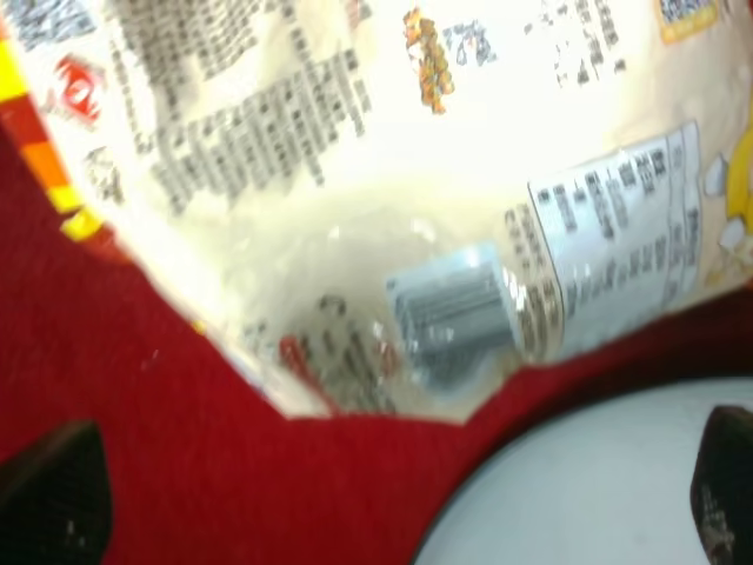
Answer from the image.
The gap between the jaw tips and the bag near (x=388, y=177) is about 2.8 inches.
